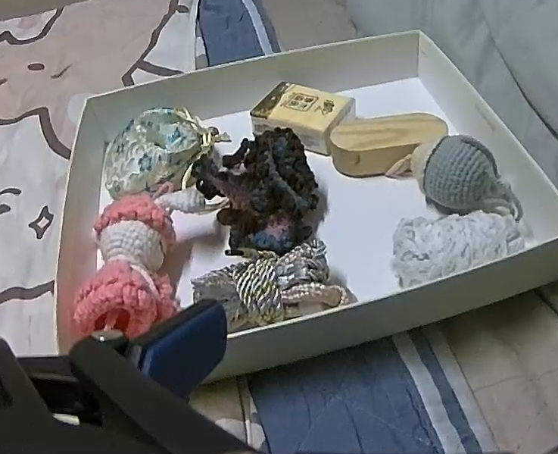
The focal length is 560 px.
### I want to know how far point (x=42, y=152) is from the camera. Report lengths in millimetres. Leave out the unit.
507

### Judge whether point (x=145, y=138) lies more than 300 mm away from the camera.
Yep

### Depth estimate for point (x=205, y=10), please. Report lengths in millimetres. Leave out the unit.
659

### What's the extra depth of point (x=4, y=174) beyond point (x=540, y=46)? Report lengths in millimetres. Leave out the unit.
141

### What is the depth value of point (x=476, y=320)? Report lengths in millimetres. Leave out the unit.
341

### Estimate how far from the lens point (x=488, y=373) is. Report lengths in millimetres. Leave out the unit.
314

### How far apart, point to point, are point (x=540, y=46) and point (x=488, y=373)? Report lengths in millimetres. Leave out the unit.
230

